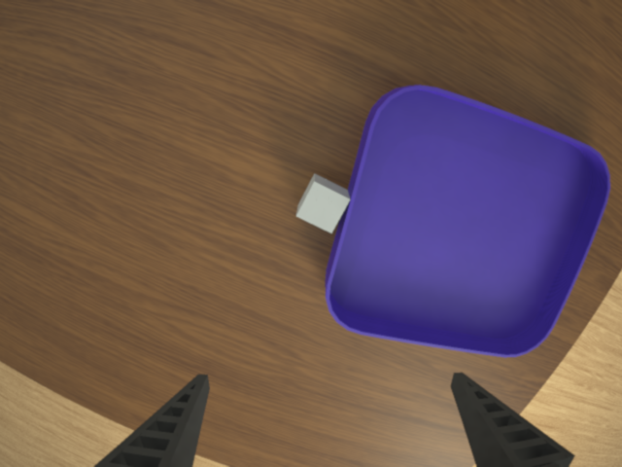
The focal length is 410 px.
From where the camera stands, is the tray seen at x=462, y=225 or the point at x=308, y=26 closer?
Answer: The point at x=308, y=26.
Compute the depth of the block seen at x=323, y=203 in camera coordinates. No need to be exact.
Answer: Approx. 15 inches.
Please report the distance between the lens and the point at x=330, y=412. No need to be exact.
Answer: Approx. 20 inches.
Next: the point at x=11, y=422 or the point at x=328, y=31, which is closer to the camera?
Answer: The point at x=328, y=31.
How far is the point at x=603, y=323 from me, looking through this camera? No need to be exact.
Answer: Approx. 56 inches.
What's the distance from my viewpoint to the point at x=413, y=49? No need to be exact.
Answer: Approx. 14 inches.
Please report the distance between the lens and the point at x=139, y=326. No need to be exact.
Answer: Approx. 19 inches.
